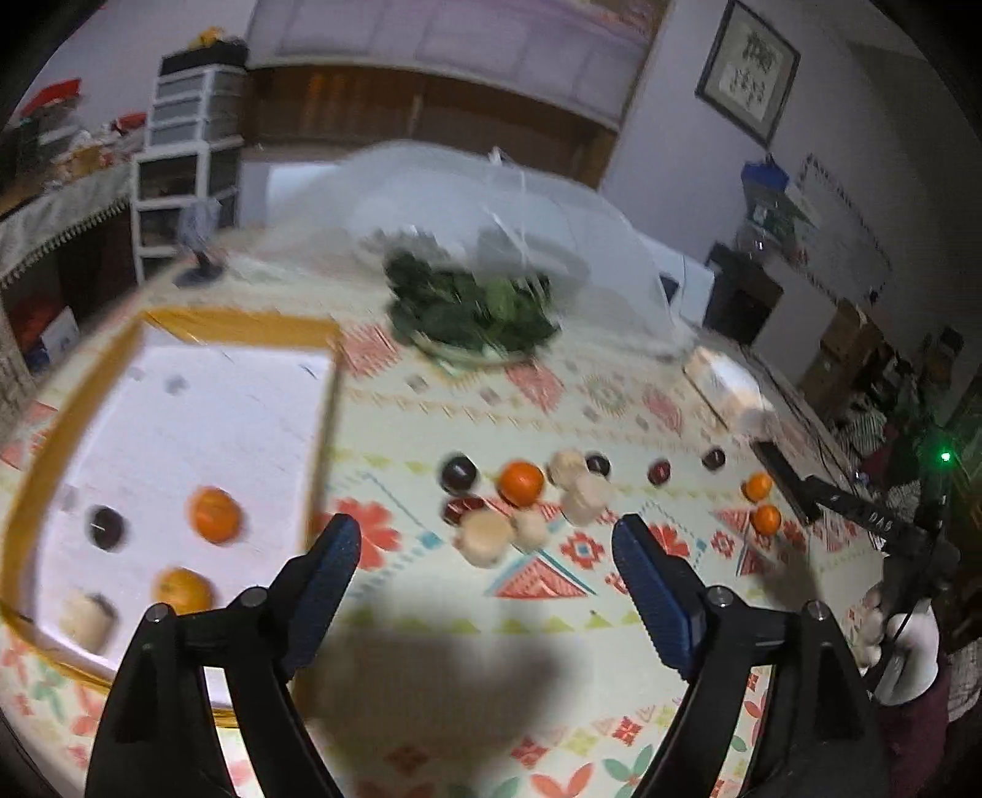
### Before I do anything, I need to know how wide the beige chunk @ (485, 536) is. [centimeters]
About 3.3 cm.

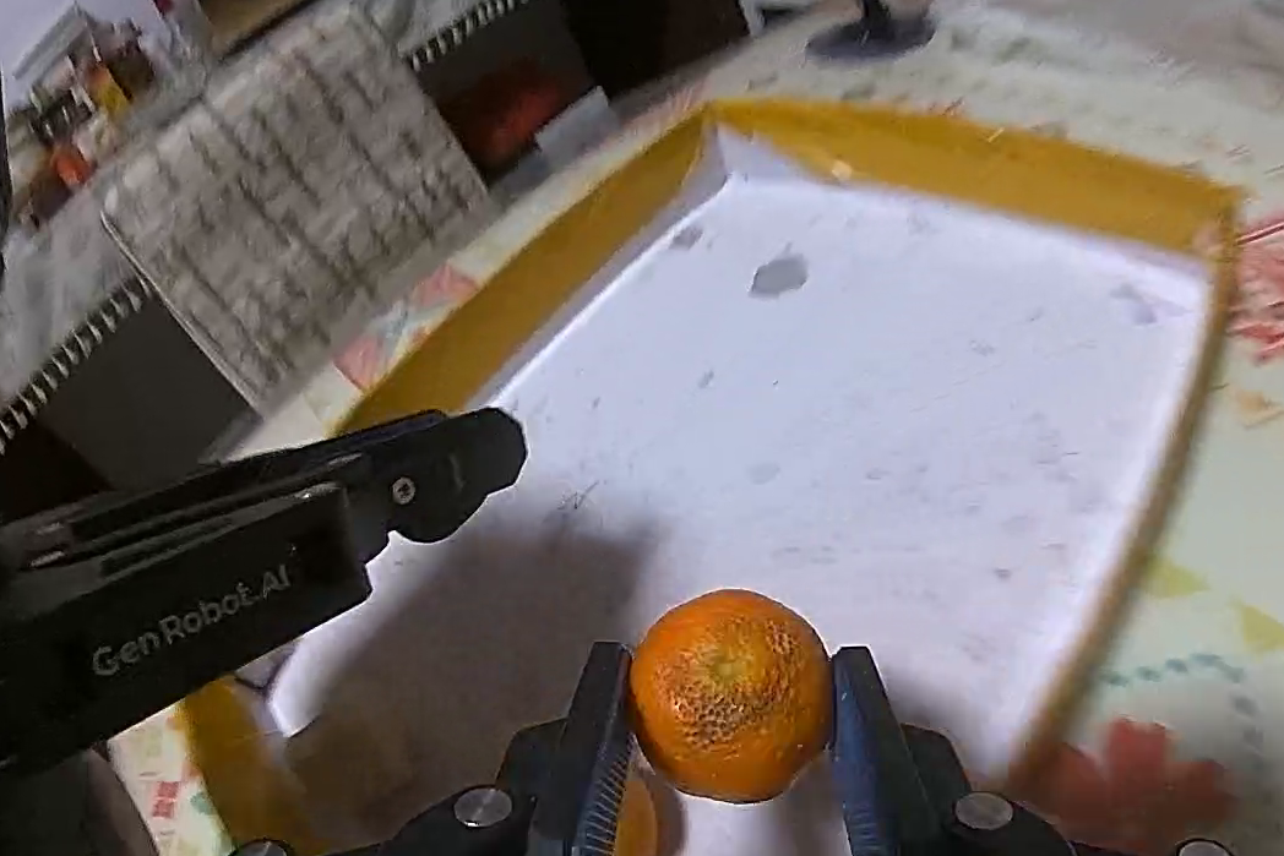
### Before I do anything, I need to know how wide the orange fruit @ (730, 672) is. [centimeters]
About 3.0 cm.

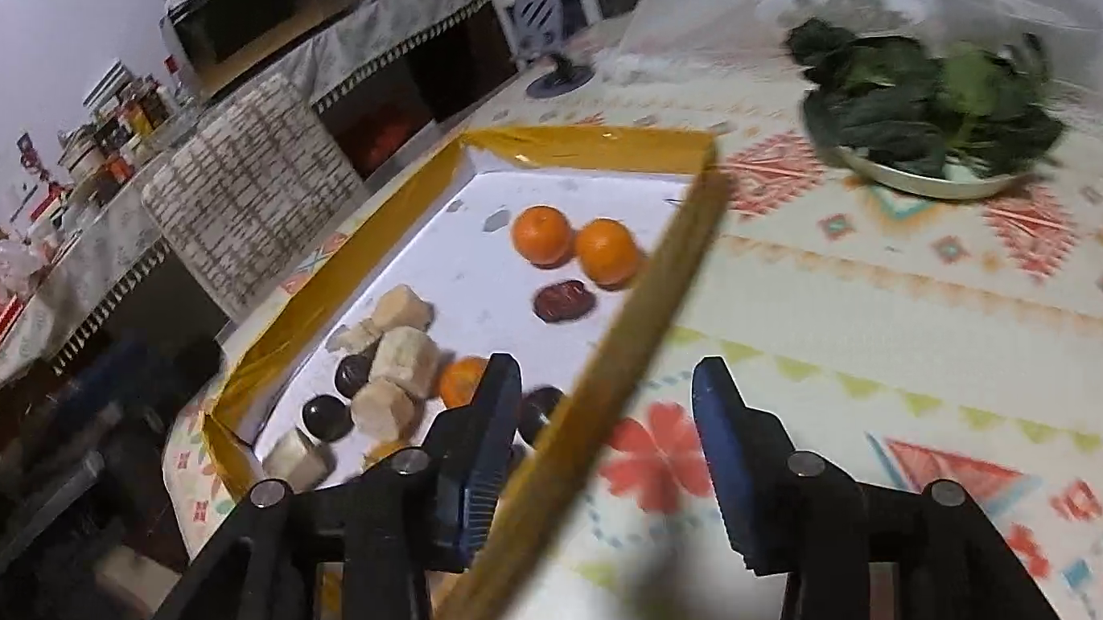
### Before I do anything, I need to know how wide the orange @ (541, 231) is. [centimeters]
About 4.0 cm.

